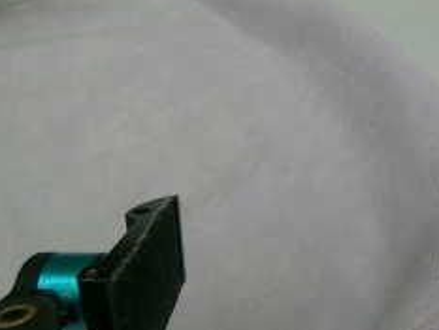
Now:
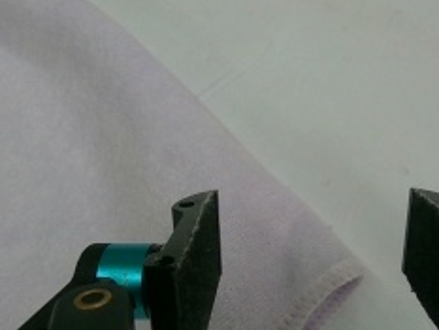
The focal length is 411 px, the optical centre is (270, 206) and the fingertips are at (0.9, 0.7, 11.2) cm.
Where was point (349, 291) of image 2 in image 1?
out of view
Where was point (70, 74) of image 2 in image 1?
[316, 54]
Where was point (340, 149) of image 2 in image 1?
out of view
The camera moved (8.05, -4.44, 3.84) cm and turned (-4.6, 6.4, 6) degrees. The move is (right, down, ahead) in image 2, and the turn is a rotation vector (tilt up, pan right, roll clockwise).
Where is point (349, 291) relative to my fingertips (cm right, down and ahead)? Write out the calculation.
In image 1: out of view, so can't triangulate
Depth by eye ≈ 14.2 cm
Right of the camera = (x − centre x) × depth ÷ focal length = (349 − 270) × 14.2 ÷ 411 = 2.7 cm
Down from the camera = (y − centre y) × depth ÷ focal length = (291 − 206) × 14.2 ÷ 411 = 2.9 cm
From the fingertips = (right, down, depth) − fingertips = (2.7, 2.9, 14.2) − (0.9, 0.7, 11.2) = (1.8, 2.2, 3.0) cm
If I closed now, would that point be between the fingertips? no
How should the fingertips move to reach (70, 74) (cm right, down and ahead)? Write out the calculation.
In image 1: (316, 54)
Lens distortion: small
With the camera's turn undone = (316, 54) rotated by (4.6, -6.4, -6) degrees = (252, 14)
Shift in x = 252 − 70 = 182 px
Pixels from centre = 252 − 270 = -18 px
Depth = (focal length × move right − pixels from centre × move ahead) ÷ shift = (411 × 8.05 − (-18) × 3.84) ÷ 182 = (3308.55 − (-69.12)) ÷ 182 = 3377.67 ÷ 182 = 18.6 cm
Right of the camera = (x − centre x) × depth ÷ focal length = (70 − 270) × 18.6 ÷ 411 = -9.1 cm
Down from the camera = (y − centre y) × depth ÷ focal length = (74 − 206) × 18.6 ÷ 411 = -6.0 cm
From the fingertips = (right, down, depth) − fingertips = (-9.1, -6.0, 18.6) − (0.9, 0.7, 11.2) = (-10.0, -6.7, 7.4) cm
If I closed now, would that point be between the fingertips? no
